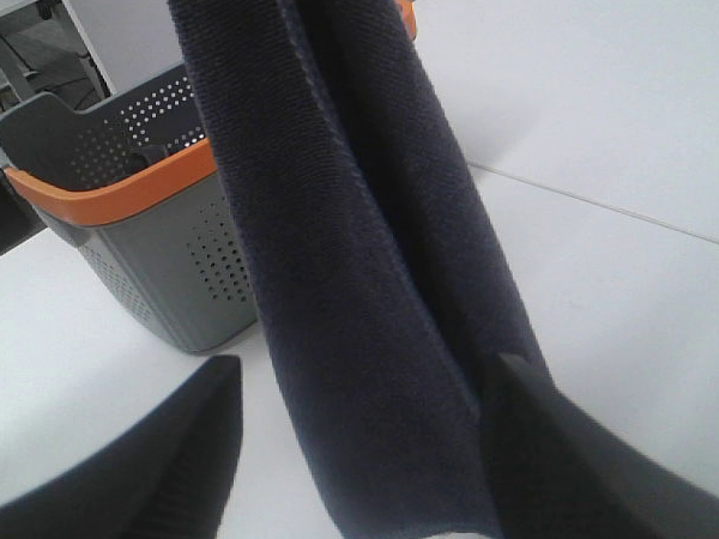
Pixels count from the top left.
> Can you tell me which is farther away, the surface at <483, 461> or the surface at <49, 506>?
The surface at <483, 461>.
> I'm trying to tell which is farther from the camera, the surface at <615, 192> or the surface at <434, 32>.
The surface at <434, 32>.
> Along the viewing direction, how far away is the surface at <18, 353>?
25.3 inches.
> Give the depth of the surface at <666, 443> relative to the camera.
16.1 inches.
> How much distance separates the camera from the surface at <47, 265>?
29.9 inches.
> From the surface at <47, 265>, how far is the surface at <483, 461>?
30.1 inches.
